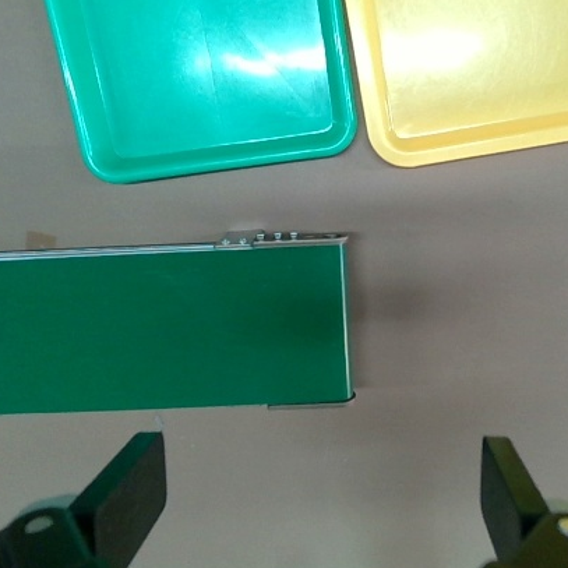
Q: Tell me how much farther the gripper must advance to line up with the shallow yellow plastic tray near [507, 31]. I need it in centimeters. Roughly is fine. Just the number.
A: 35
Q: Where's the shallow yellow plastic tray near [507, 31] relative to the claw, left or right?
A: right
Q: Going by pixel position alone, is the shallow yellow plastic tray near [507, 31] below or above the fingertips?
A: above
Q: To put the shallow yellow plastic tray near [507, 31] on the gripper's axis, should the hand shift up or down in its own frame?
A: up
